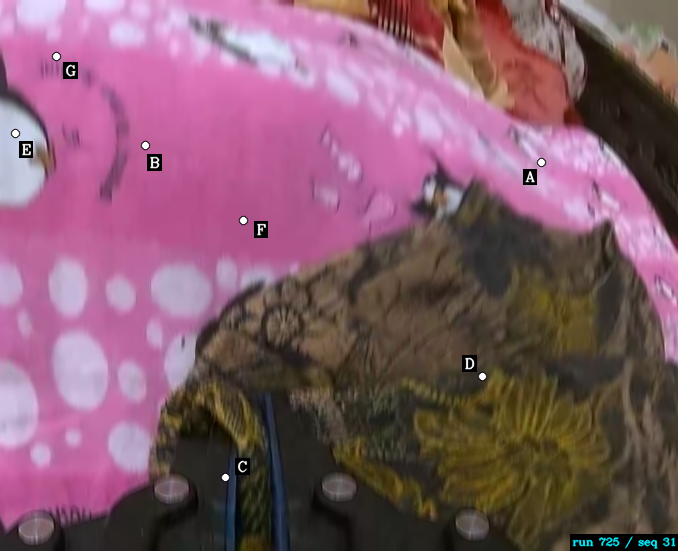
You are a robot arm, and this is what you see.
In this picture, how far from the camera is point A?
36.3 centimetres.

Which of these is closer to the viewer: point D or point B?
Point B sits closer.

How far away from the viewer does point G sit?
It's roughly 10.8 centimetres from the lens.

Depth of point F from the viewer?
About 14.0 centimetres from the camera.

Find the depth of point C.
I'd estimate 7.9 centimetres.

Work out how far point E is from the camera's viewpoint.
I'd say 9.9 centimetres.

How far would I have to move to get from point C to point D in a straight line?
They're about 11.4 centimetres apart.

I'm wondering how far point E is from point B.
approx 4.2 centimetres

